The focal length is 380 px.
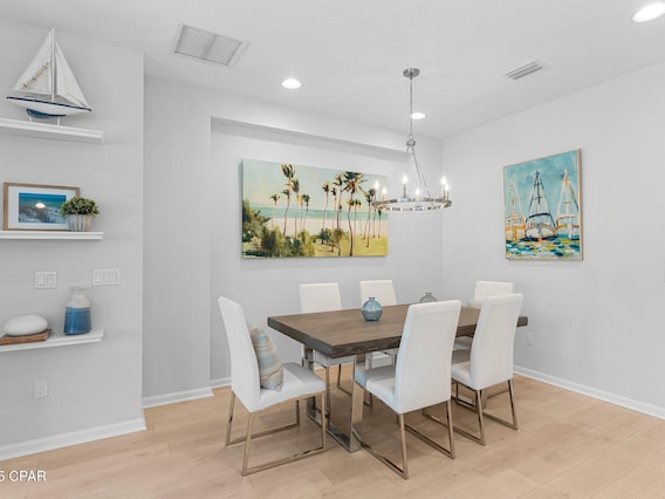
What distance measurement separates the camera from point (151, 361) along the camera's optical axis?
10.6 ft

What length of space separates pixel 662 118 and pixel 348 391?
11.0 ft

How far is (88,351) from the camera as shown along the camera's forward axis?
8.68 ft

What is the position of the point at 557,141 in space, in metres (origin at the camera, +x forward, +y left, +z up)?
(3.67, -2.17, 1.04)

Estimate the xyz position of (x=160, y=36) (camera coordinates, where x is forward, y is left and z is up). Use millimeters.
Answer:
(2656, 1179, 1462)

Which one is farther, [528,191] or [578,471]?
[528,191]

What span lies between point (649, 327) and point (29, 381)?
451cm

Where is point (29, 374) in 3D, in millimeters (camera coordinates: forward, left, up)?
(2487, 1943, -801)

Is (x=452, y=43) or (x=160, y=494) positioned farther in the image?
(x=452, y=43)

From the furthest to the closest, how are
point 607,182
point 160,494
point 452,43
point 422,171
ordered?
point 422,171
point 607,182
point 452,43
point 160,494

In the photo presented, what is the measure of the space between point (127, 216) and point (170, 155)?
78 centimetres

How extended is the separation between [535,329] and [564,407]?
2.92 feet

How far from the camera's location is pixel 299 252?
158 inches

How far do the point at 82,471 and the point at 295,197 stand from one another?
2.74 meters

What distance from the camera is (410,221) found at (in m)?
4.76

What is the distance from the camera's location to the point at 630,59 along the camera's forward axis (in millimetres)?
2926

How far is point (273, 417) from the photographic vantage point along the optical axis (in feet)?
9.62

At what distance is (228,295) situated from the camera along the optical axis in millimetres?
3703

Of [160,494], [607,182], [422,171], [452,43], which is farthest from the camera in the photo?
[422,171]

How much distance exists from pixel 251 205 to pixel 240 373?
185 cm

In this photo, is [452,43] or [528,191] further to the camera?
[528,191]

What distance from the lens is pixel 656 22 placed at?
2.46m

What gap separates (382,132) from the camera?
448 cm
